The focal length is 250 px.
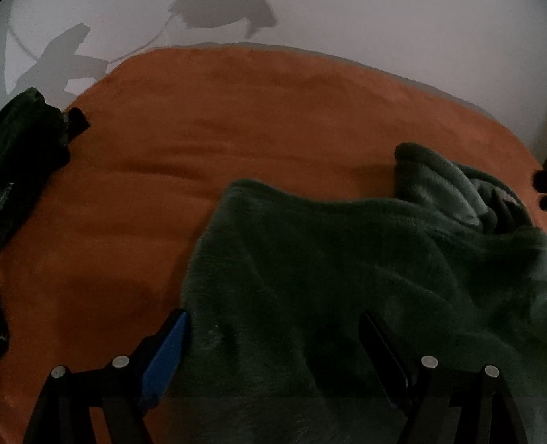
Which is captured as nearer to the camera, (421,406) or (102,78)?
(421,406)

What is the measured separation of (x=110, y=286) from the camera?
0.15m

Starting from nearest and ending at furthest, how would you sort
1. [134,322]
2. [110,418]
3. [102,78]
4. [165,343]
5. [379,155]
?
[110,418] → [165,343] → [134,322] → [379,155] → [102,78]

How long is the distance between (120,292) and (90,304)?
29 mm

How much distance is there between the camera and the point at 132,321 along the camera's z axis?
0.14 meters

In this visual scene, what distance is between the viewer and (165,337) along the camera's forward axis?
0.263ft

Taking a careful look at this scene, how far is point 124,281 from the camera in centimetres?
15.3

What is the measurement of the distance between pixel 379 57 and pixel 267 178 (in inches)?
33.05

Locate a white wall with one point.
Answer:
[396, 22]

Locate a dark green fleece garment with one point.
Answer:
[356, 277]

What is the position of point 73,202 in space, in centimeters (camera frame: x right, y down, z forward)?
(-22.7, -2.8, 21.0)

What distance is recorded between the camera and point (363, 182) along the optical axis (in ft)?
0.75

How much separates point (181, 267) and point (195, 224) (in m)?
0.04

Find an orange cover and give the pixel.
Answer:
(237, 125)

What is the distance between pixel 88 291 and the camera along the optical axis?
0.472ft

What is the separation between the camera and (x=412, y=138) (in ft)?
1.02

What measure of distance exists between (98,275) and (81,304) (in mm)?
28

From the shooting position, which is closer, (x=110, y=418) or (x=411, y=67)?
(x=110, y=418)

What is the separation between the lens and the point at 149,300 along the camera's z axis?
0.15m

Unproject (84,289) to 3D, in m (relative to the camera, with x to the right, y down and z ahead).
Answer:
(-0.148, 0.049, 0.144)
